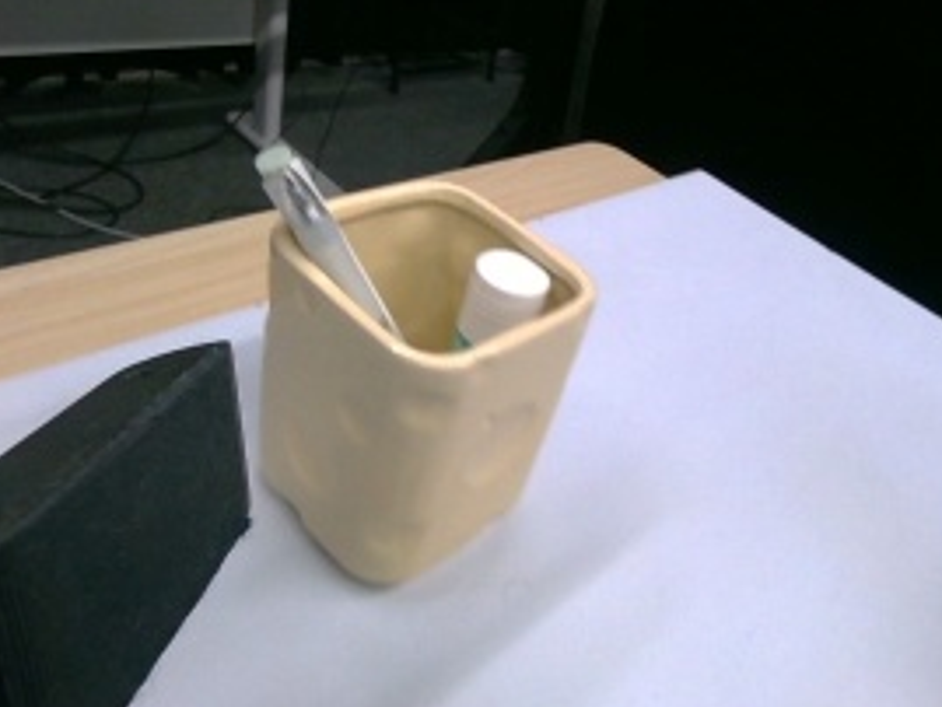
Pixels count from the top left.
The width of the cream square cup is 9.9 centimetres.
Of the white-capped tube and the cream square cup, the lower depth value goes to the cream square cup.
The range from the camera to the flat silvery stick is 21.8 centimetres.
The straight-line distance between the white-capped tube @ (506, 288) and the cream square cup @ (404, 425) is 5.8 centimetres.
